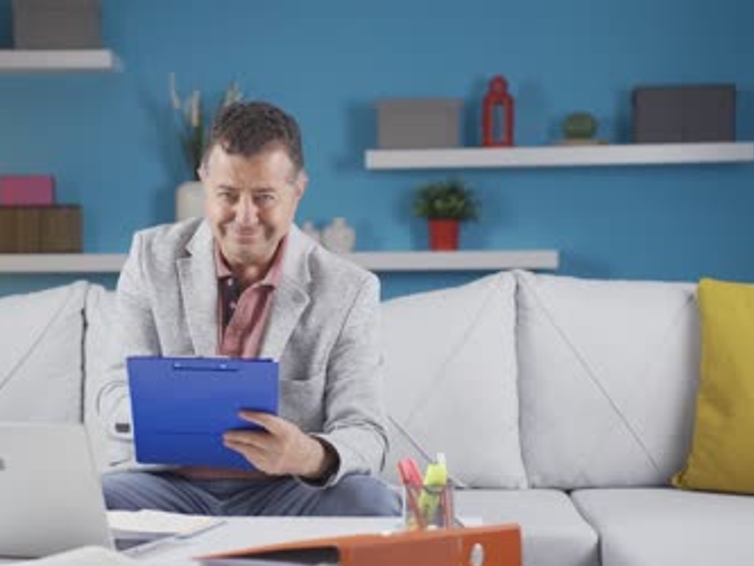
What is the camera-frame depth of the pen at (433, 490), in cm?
179.6
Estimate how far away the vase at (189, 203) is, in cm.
498.0
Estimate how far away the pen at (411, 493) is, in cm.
181.0
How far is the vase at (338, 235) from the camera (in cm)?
498.4
